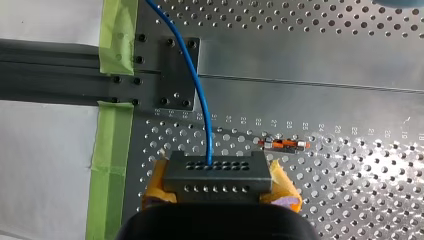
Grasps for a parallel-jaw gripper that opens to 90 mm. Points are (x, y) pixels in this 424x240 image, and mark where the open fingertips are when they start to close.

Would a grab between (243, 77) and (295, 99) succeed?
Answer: No

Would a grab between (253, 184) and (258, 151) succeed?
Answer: No

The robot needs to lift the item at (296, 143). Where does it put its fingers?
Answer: [[280, 160], [283, 126]]

